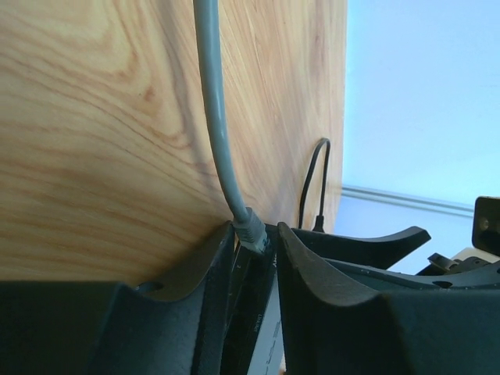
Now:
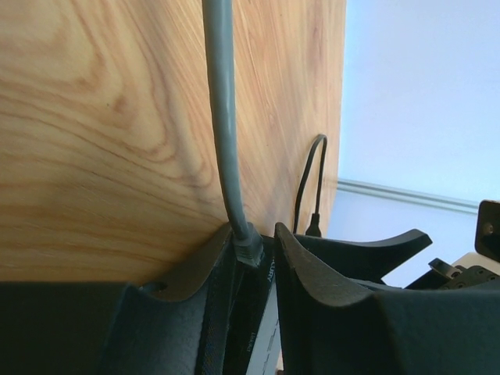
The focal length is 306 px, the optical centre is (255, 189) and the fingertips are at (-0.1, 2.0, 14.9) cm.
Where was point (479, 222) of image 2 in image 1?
[475, 217]
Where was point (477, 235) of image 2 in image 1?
[474, 229]
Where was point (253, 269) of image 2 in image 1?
[258, 256]
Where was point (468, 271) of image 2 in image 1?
[465, 262]
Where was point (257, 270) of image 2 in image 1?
[262, 257]
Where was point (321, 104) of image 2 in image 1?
[324, 108]
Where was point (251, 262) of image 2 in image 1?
[254, 246]
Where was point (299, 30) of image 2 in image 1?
[302, 37]
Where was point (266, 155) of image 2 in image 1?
[272, 152]
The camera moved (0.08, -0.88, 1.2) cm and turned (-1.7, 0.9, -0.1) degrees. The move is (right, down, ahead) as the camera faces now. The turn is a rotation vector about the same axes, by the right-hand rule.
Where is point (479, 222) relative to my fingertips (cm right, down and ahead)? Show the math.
Match in image 1: (475, 217)
Lens distortion: small
With the camera's turn undone = (475, 217) rotated by (1.7, -0.9, 0.1) degrees = (467, 208)
Shift in y = 208 - 222 = -14 px
Pixels from centre = 208 - 189 = 19 px
Depth = (focal length × move down - pixels from centre × move ahead) / shift = (306 × (-0.88) - 19 × 1.2) / (-14) = (-269.28 - 22.8) / (-14) = -292.08 / (-14) = 20.9 cm
Right of the camera ≈ 15.5 cm
Down from the camera ≈ 2.3 cm
Offset = (right, down, depth) - fingertips = (15.5, 2.3, 20.9) - (-0.1, 2.0, 14.9) = (15.6, 0.3, 6.0) cm
Would closing now pinch that exact spot? no
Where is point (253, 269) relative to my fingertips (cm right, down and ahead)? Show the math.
Match in image 1: (258, 256)
Lens distortion: small
With the camera's turn undone = (258, 256) rotated by (1.7, -0.9, 0.1) degrees = (253, 247)
Shift in y = 247 - 269 = -22 px
Pixels from centre = 247 - 189 = 58 px
Depth = (focal length × move down - pixels from centre × move ahead) / shift = (306 × (-0.88) - 58 × 1.2) / (-22) = (-269.28 - 69.6) / (-22) = -338.88 / (-22) = 15.4 cm
Right of the camera = (x - centre x) × depth / focal length = (253 - 255) × 15.4 / 306 = -0.1 cm
Down from the camera = (y - centre y) × depth / focal length = (269 - 189) × 15.4 / 306 = 4.0 cm
Offset = (right, down, depth) - fingertips = (-0.1, 4.0, 15.4) - (-0.1, 2.0, 14.9) = (0.0, 2.0, 0.5) cm
Would closing now pinch that exact spot? maybe
